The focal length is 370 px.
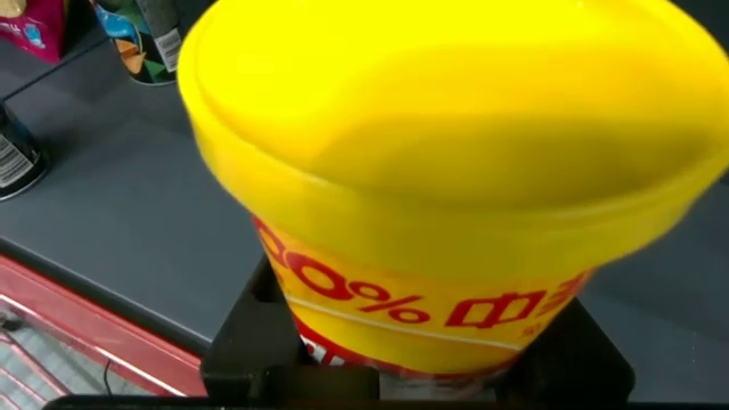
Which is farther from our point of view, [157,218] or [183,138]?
[183,138]

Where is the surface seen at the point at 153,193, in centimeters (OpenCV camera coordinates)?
(-16.7, -1.1, 28.9)

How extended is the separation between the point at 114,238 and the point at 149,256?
1.27 inches

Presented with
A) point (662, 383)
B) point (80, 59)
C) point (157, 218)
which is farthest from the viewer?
point (80, 59)

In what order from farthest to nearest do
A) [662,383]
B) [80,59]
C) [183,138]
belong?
[80,59], [183,138], [662,383]

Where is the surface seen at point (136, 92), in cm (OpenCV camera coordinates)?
(-22.3, -11.1, 35.7)

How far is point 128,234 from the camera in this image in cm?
26.6

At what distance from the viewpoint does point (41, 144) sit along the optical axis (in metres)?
0.310

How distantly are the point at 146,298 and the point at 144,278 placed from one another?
0.016m

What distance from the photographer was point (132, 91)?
358 millimetres

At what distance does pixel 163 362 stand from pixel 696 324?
34.7 cm

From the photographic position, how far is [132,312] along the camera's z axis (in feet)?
0.776

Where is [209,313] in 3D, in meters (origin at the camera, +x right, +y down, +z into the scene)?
(-0.100, 0.067, 0.234)

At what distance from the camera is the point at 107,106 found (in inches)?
13.49

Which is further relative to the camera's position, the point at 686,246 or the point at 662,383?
the point at 686,246

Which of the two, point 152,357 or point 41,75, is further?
point 41,75

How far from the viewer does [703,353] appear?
0.241 meters

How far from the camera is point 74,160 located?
30.2cm

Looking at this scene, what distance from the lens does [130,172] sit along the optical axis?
0.299m

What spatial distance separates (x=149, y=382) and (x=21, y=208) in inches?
6.36

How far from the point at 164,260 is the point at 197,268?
0.081 feet

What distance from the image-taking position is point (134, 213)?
276mm

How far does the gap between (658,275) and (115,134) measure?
17.64 inches
